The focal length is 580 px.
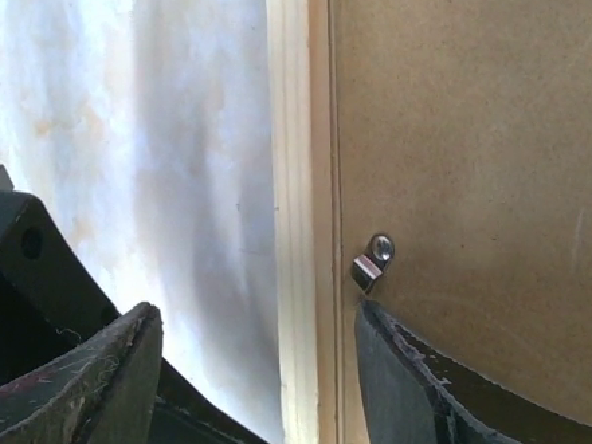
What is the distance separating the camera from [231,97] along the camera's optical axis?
19.0 centimetres

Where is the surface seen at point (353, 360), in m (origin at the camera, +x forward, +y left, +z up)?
(0.157, -0.015, -0.038)

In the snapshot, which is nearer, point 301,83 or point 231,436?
point 301,83

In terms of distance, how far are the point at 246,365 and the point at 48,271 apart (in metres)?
0.088

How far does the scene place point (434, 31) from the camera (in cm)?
12.8

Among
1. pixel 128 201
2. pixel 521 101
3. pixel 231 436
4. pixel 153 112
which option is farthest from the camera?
pixel 128 201

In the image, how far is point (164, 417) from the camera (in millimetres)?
158

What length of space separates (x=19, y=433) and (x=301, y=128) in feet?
0.324

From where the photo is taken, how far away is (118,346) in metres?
0.109

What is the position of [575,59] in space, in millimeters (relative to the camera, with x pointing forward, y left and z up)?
(110, -52, 30)

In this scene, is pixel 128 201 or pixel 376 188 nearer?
pixel 376 188

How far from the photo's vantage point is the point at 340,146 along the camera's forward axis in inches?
5.89

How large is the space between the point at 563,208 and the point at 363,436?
84 millimetres

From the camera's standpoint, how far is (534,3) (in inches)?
4.46

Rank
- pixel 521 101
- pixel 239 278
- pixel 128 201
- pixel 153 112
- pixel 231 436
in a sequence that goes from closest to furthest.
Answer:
pixel 521 101
pixel 231 436
pixel 239 278
pixel 153 112
pixel 128 201

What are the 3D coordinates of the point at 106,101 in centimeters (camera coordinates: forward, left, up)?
(24.7, 8.1, 5.2)

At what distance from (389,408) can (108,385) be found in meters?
0.052

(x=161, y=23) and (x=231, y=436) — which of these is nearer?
(x=231, y=436)

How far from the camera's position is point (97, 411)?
0.301 ft

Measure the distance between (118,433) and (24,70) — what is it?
25.7 centimetres

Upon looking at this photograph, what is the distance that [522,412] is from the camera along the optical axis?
0.081m

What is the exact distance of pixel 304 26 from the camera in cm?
14.5

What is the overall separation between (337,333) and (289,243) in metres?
0.028
